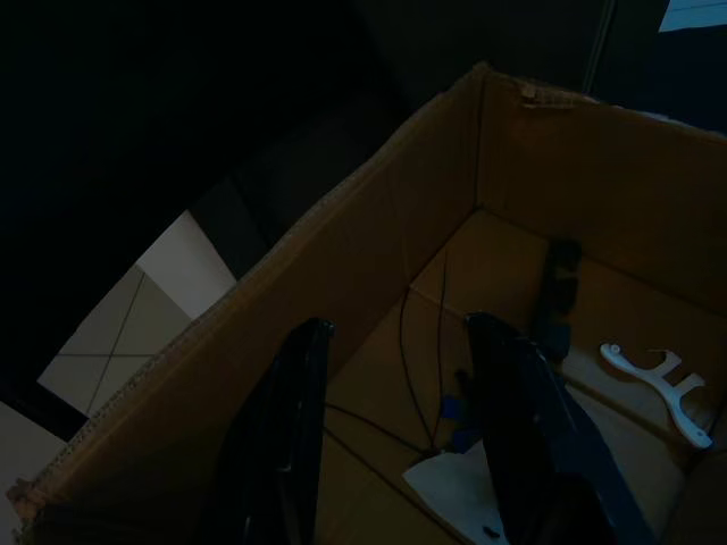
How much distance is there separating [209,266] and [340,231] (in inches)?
16.14

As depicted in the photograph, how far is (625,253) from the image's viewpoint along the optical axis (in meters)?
0.413

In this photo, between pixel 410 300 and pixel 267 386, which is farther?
pixel 410 300

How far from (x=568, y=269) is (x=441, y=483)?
0.733 ft

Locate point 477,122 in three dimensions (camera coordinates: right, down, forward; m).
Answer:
(0.094, -0.129, 0.402)

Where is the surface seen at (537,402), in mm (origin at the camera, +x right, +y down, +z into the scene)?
(27, 21, 74)

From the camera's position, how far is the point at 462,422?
36.7 cm

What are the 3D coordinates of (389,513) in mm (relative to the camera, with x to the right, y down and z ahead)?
(14, 176, 336)

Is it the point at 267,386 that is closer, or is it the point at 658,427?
the point at 267,386

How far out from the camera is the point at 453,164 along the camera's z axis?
1.323ft

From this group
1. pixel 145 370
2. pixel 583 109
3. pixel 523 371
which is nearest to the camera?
pixel 523 371

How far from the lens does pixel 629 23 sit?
0.436 metres

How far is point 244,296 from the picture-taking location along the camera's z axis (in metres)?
0.275

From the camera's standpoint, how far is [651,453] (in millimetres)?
338

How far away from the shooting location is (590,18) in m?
0.435

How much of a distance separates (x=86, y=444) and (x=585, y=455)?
9.72 inches

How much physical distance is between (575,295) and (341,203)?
0.237 m

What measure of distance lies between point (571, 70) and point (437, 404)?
1.196 feet

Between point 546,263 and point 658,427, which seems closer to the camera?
point 658,427

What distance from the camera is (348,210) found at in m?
0.311

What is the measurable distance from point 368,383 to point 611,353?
202mm

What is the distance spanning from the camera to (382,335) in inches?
16.60

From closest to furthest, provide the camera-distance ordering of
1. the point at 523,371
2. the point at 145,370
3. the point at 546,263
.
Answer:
the point at 523,371
the point at 145,370
the point at 546,263
